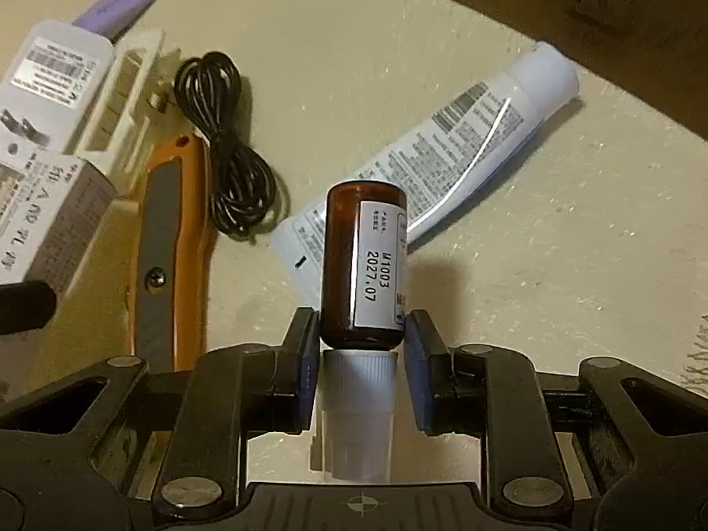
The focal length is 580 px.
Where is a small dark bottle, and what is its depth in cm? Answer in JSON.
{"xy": [364, 227], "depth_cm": 14.1}
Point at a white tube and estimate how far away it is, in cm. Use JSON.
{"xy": [442, 163], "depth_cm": 22.5}
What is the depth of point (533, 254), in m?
0.21
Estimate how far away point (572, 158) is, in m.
0.23
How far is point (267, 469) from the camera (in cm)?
19.6
